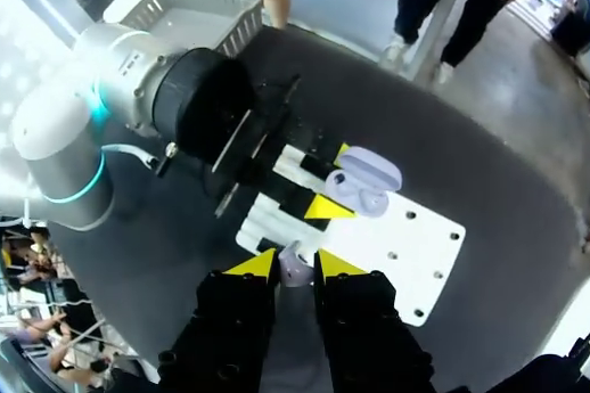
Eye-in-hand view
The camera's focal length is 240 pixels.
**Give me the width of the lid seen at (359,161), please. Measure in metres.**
0.022 m

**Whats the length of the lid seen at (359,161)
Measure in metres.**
0.046 m

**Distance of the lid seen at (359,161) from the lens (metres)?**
0.160 m

